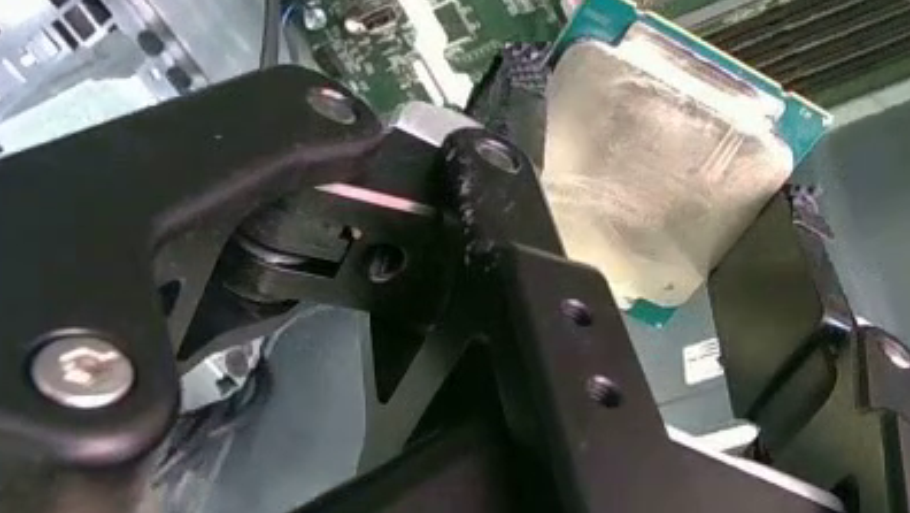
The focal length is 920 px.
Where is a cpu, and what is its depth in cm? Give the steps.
Location: (662, 169)
Edges: (551, 66), (745, 226)
Apparent size = √((745 - 551)² + (226 - 66)²) = 251 px
Actual size ≈ 4.2 cm
Distance = focal length · actual size / apparent size = 920 · 4.2 / 251 = 15.4 cm
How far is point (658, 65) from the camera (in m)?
0.14
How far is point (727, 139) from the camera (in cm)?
14.3
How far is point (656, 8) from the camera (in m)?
0.32
